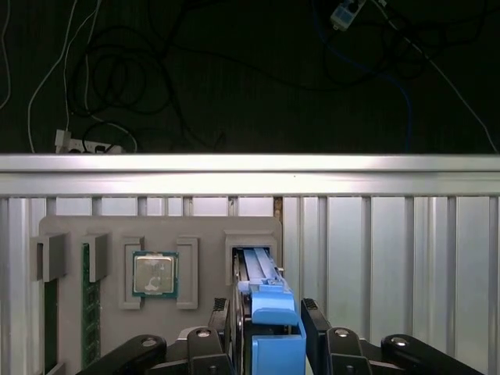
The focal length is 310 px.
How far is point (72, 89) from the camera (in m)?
1.102
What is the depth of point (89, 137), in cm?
110.2
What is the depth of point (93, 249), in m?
0.238
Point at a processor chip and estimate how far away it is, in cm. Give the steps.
Location: (155, 269)
Edge pixels: (133, 274), (176, 274)
Span in the image = 176 − 133 = 43 px
True span ≈ 3.4 cm
Distance from the camera = focal length × true span ÷ span in the image = 310 × 3.4 ÷ 43 = 24.5 cm
